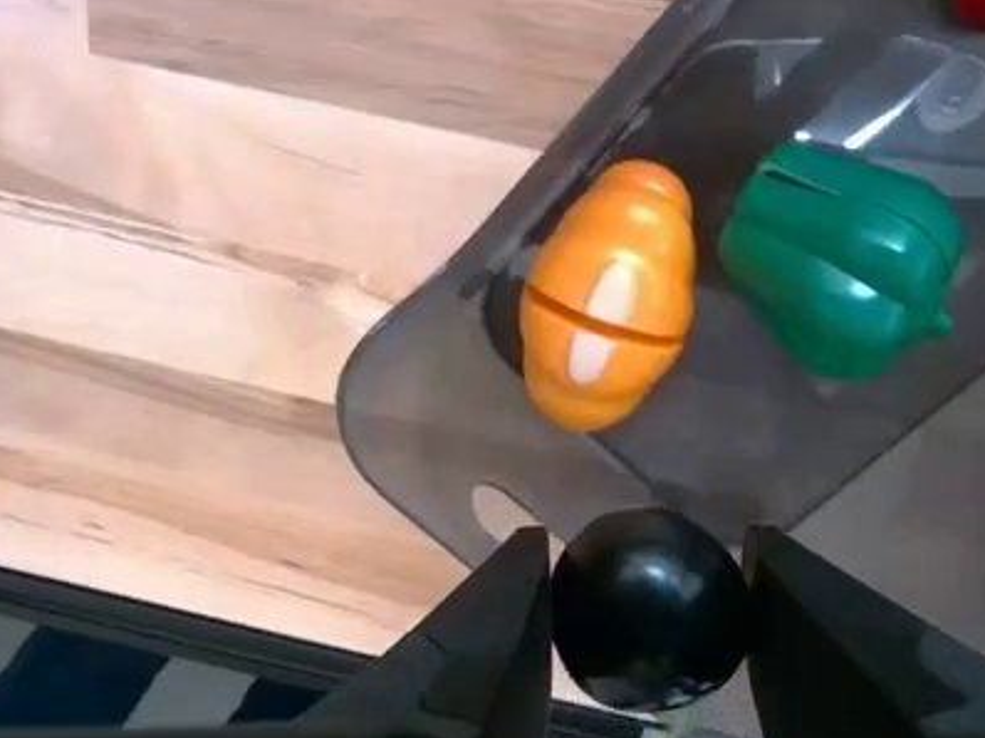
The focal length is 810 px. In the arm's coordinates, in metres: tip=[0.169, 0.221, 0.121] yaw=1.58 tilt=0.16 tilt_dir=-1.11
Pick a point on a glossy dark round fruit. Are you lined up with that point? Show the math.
Glossy dark round fruit: pixel (644, 600)
Going straight down, the gripper lands at: (658, 560)
Gap right in the image ≈ -0.001 m
Gap up in the image ≈ 0.007 m (measured in the arm's xy plane; from this camera angle, the point appears below the landing spot)
Image right, in the arm's axes = (cos(yaw), sin(yaw)) = (cos(1.58), sin(1.58)) = (-0.009, 1.000)
Image up, in the arm's axes = (-sin(yaw), cos(yaw)) = (-1.000, -0.009)
Move = gap right × image right + gap up × image up = -0.001 × (-0.009, 1.000) + 0.007 × (-1.000, -0.009) = (-0.007, -0.001) m
Goal = tip + move = (0.169, 0.221) + (-0.007, -0.001) = (0.162, 0.220) m
Length of the move = √((-0.007)² + (-0.001)²) = 0.007 m
Lined up (within 0.02 m)? 0.007 < 0.02, so yes
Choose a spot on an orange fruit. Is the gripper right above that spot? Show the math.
Orange fruit: pixel (612, 286)
Going straight down, the gripper lands at: (658, 560)
Gap right in the image ≈ -0.017 m
Gap up in the image ≈ 0.013 m
Image right, in the arm's axes = (cos(yaw), sin(yaw)) = (cos(1.58), sin(1.58)) = (-0.009, 1.000)
Image up, in the arm's axes = (-sin(yaw), cos(yaw)) = (-1.000, -0.009)
Move = gap right × image right + gap up × image up = -0.017 × (-0.009, 1.000) + 0.013 × (-1.000, -0.009) = (-0.013, -0.017) m
Goal = tip + move = (0.169, 0.221) + (-0.013, -0.017) = (0.156, 0.204) m
Length of the move = √((-0.013)² + (-0.017)²) = 0.021 m
Lined up (within 0.02 m)? 0.021 ≥ 0.02, so no
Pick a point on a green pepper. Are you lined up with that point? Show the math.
Green pepper: pixel (837, 253)
Going straight down, the gripper lands at: (658, 560)
Gap right in the image ≈ 0.033 m
Gap up in the image ≈ 0.024 m
Image right, in the arm's axes = (cos(yaw), sin(yaw)) = (cos(1.58), sin(1.58)) = (-0.009, 1.000)
Image up, in the arm's axes = (-sin(yaw), cos(yaw)) = (-1.000, -0.009)
Move = gap right × image right + gap up × image up = 0.033 × (-0.009, 1.000) + 0.024 × (-1.000, -0.009) = (-0.024, 0.033) m
Goal = tip + move = (0.169, 0.221) + (-0.024, 0.033) = (0.145, 0.254) m
Length of the move = √((-0.024)² + 0.033²) = 0.041 m
Lined up (within 0.02 m)? 0.041 ≥ 0.02, so no
